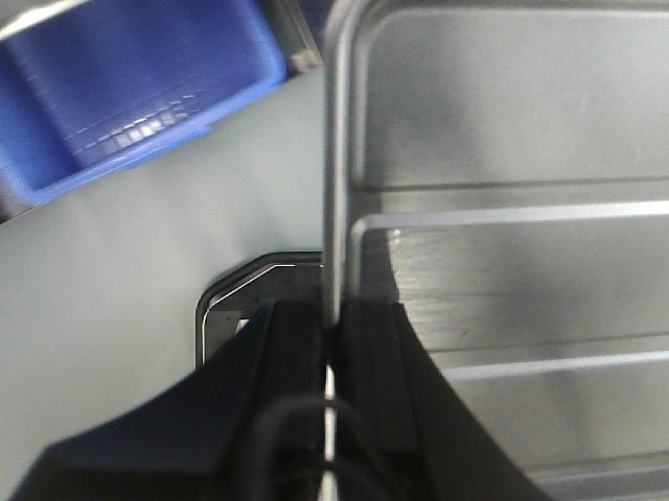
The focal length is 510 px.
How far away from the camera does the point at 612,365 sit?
15.9cm

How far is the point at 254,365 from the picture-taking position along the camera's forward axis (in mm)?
86

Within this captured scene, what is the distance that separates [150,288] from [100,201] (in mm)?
182

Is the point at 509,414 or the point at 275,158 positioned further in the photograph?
the point at 275,158

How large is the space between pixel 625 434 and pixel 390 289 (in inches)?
4.27

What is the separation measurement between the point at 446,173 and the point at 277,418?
7.3 cm

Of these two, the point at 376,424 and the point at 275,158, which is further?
the point at 275,158

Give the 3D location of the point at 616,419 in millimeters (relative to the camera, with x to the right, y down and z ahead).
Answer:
(97, 63, 171)

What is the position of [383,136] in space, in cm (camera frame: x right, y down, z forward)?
(1.4, -2.1, 12.0)

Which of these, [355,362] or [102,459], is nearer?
[102,459]

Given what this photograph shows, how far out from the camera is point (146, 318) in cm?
96.7

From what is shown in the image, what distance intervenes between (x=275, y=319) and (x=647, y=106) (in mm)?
107

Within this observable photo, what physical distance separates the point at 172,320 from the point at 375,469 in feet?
3.108

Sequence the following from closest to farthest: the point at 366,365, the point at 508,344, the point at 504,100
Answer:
the point at 366,365
the point at 504,100
the point at 508,344

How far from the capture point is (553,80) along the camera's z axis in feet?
0.397

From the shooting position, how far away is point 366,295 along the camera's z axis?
0.131 m

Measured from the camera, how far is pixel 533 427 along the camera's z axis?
169mm

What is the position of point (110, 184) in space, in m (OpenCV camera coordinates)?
(-0.409, -0.083, 1.001)

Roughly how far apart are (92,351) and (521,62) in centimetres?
100.0

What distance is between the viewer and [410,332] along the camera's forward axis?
10.1 cm

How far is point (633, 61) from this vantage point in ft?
0.416

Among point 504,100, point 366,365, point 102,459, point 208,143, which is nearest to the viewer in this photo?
point 102,459

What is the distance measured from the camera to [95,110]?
925mm
